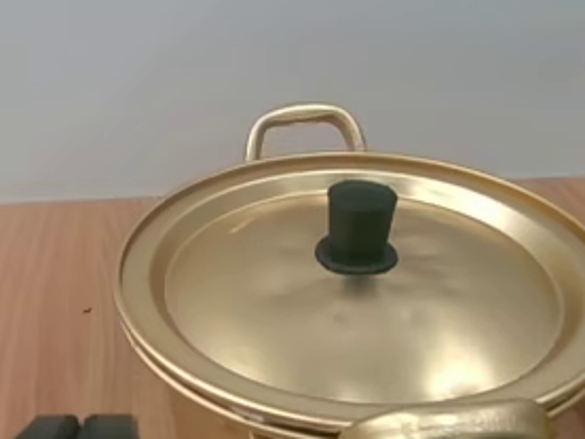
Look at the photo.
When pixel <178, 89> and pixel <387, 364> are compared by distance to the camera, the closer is pixel <387, 364>.
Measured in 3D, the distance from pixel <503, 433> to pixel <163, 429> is 16.5 centimeters.
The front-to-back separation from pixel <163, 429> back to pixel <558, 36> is 16.4 centimeters.
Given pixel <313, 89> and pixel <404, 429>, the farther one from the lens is pixel <313, 89>.
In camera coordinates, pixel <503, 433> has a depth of 19.3 centimeters.
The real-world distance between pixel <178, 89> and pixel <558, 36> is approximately 21.3 centimeters.
